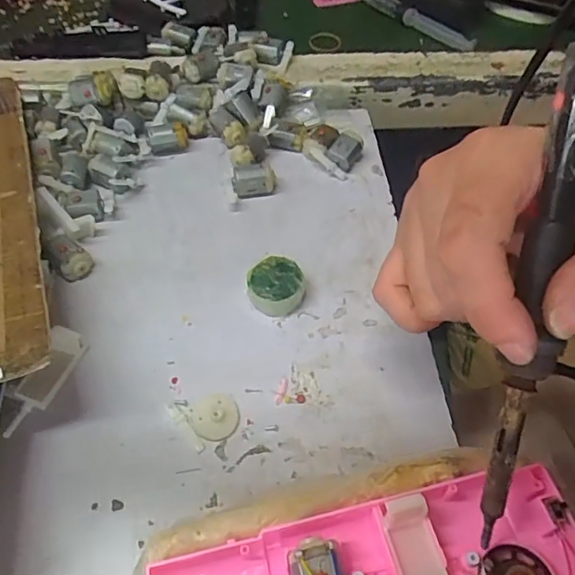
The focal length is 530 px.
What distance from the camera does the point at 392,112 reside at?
1.500 feet

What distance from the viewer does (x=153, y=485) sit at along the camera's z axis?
0.252m

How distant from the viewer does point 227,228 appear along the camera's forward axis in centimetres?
35.6

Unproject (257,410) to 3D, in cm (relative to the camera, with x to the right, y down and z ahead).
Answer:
(-1.6, 6.4, 27.6)

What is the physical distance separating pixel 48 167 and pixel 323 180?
190 mm

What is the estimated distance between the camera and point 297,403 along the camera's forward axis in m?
0.279

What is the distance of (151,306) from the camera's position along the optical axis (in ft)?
1.034

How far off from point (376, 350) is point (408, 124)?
251 millimetres

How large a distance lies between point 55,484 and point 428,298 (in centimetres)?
19.0

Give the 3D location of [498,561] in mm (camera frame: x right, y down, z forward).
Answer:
(81, 105, 204)

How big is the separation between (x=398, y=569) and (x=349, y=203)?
0.235 m

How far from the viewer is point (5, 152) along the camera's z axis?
1.136ft

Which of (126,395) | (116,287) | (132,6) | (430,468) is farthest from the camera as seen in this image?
(132,6)

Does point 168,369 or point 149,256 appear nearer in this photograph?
point 168,369

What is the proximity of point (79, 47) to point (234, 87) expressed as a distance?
0.149m

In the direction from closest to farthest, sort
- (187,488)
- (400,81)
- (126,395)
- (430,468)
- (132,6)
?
(430,468)
(187,488)
(126,395)
(400,81)
(132,6)

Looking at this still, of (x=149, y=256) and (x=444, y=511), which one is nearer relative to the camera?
(x=444, y=511)

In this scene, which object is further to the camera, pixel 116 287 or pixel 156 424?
pixel 116 287

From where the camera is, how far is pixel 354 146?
0.379 meters

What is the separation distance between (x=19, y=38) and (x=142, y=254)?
0.262m

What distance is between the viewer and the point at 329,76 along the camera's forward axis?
43.6 centimetres

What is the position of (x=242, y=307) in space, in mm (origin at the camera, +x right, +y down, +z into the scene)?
(-27, 12, 317)

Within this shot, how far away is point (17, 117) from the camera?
0.376 meters
